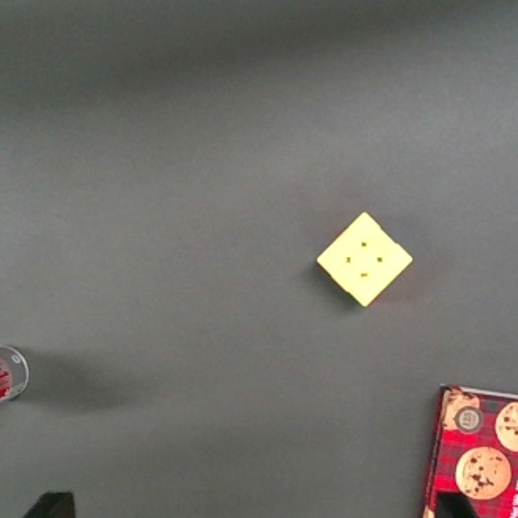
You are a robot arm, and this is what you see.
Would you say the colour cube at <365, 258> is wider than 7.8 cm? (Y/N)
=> N.
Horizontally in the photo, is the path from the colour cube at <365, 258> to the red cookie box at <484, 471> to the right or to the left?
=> Right.
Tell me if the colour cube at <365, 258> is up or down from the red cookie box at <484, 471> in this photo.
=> Up.
